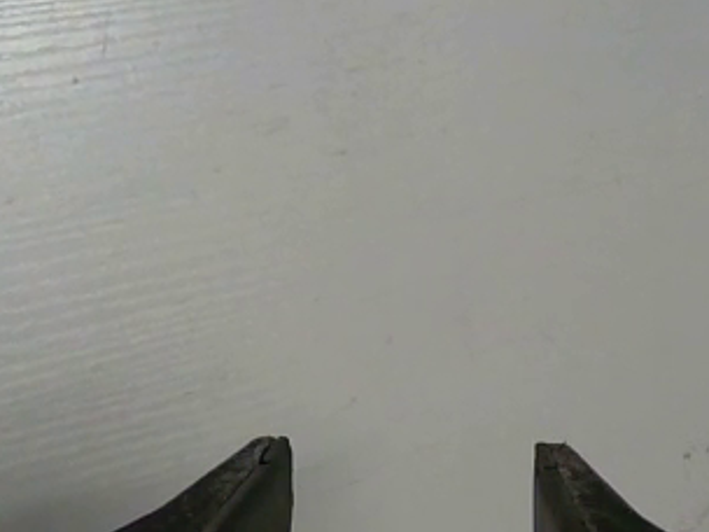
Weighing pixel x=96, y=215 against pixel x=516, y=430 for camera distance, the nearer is pixel x=96, y=215.
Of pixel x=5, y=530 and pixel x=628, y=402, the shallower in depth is pixel x=5, y=530.
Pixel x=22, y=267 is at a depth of 25.4 centimeters.
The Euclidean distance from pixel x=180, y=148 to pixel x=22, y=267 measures 5.5 centimeters.
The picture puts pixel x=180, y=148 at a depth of 27.3 centimeters.
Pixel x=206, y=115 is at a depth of 27.6 centimeters.
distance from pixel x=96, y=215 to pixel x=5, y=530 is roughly 9.0 centimeters
